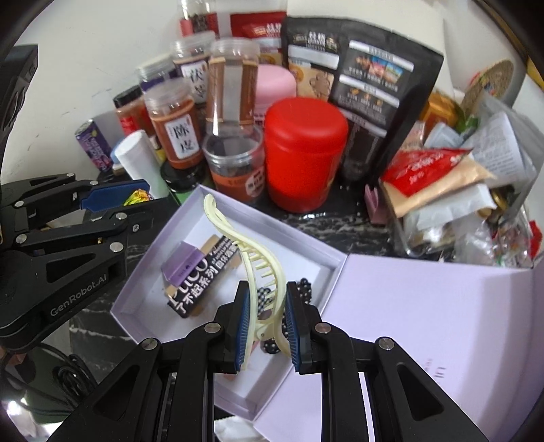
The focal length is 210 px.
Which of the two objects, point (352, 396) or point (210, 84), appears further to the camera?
point (210, 84)

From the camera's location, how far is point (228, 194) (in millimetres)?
298

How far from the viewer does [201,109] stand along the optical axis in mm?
239

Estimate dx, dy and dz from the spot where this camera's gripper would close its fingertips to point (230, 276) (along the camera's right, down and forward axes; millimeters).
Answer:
(-52, 24, 149)

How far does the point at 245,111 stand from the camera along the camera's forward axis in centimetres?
20.6

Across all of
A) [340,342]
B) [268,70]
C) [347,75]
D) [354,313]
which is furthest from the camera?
[268,70]

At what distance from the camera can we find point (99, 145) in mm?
319

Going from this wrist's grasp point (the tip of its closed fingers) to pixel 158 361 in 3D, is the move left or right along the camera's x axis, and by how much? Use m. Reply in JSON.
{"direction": "left", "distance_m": 0.039}

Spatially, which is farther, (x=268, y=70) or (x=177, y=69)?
(x=268, y=70)

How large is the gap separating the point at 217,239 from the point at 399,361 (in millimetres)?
235

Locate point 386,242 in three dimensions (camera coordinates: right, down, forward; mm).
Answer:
(191, 17, 299)

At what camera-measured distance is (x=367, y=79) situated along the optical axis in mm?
190

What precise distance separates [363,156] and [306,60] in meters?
0.167

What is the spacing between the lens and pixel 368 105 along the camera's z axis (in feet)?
0.698

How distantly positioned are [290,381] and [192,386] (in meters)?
0.165

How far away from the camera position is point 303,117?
20.5 cm

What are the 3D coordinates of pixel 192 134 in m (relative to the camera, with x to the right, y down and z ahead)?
(-0.095, -0.123, 0.233)

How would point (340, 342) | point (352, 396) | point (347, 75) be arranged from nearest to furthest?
1. point (352, 396)
2. point (340, 342)
3. point (347, 75)

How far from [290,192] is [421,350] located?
0.790ft

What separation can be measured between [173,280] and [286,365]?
166 mm

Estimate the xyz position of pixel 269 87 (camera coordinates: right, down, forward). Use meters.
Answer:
(0.002, -0.188, 0.227)

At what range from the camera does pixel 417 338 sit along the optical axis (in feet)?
0.400

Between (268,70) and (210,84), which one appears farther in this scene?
(268,70)

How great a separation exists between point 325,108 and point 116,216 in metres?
0.238

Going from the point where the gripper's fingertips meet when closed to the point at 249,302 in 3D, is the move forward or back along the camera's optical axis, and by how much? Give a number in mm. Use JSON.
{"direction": "back", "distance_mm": 23}

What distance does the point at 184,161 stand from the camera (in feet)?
0.845

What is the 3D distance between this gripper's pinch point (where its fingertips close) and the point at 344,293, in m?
0.109
